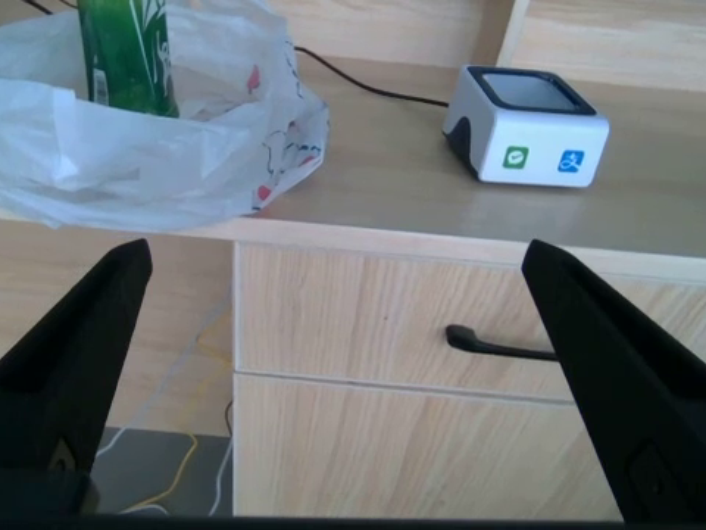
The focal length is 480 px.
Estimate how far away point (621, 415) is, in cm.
8.7
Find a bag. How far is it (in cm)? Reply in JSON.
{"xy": [72, 161], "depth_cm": 20.6}
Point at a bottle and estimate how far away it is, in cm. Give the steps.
Position in the image: (124, 30)
Edge pixels: (86, 63), (167, 54)
Span in pixels = √((167 − 86)² + (63 − 54)²) = 81 px
Real span ≈ 6.0 cm
Depth = focal length × real span ÷ span in pixels = 480 × 6.0 ÷ 81 = 35.6 cm
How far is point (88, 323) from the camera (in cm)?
9.2
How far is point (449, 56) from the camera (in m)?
0.70
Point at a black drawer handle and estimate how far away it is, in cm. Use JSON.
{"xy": [464, 340], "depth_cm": 36.4}
